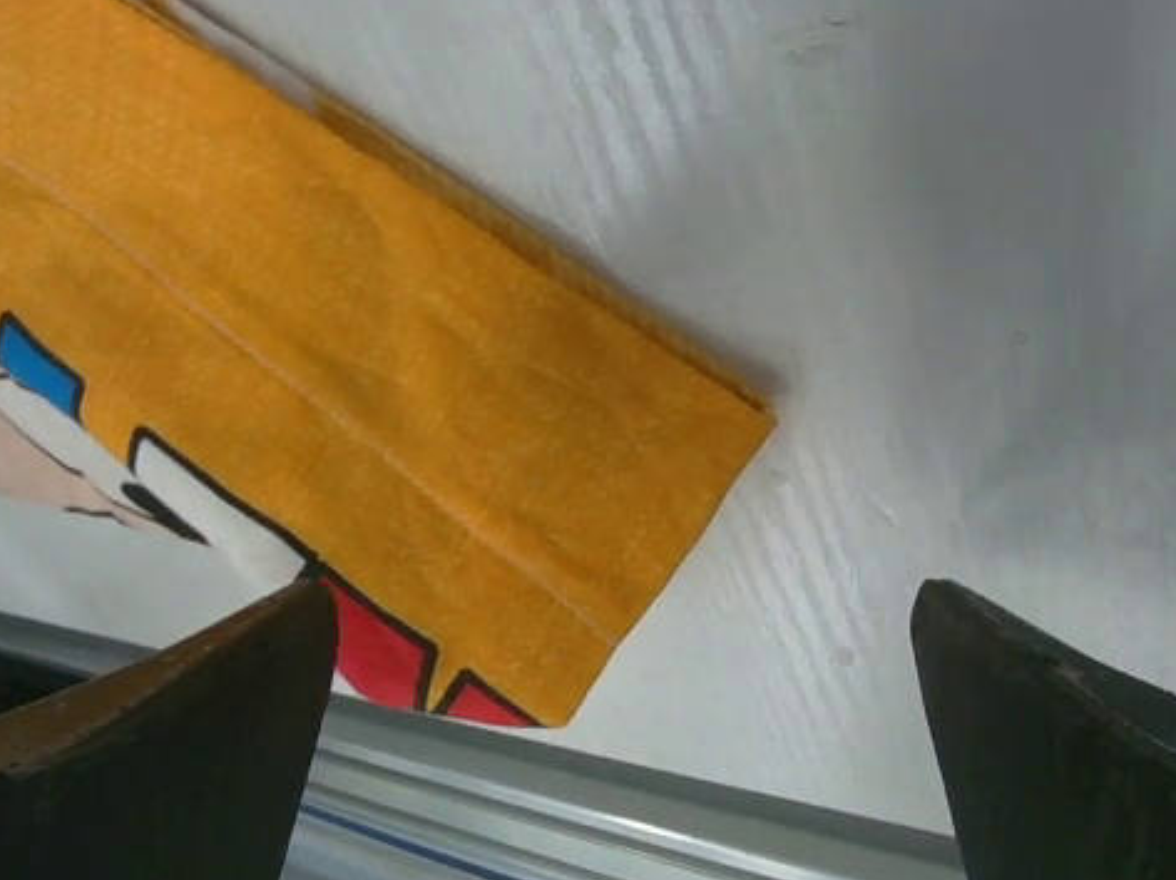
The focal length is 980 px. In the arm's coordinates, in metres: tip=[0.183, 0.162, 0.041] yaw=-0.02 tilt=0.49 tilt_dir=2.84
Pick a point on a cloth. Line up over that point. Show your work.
Cloth: at (162, 297)
Going straight down, the gripper lands at: (676, 507)
Error right in the picture ~ -0.100 m
Error up in the picture ~ 0.016 m
Picture right, in the arm's axes = (cos(yaw), sin(yaw)) = (cos(-0.02), sin(-0.02)) = (1.000, -0.020)
Picture up, in the arm's axes = (-sin(yaw), cos(yaw)) = (0.020, 1.000)
Move = error right * picture right + error up * picture up = -0.100 * (1.000, -0.020) + 0.016 * (0.020, 1.000) = (-0.100, 0.018) m
Goal = tip + move = (0.183, 0.162) + (-0.100, 0.018) = (0.083, 0.180) m
Distance to move = sqrt((-0.100)**2 + 0.018**2) = 0.102 m
Lined up before moving (within 0.02 m)? 0.102 >= 0.02, so no
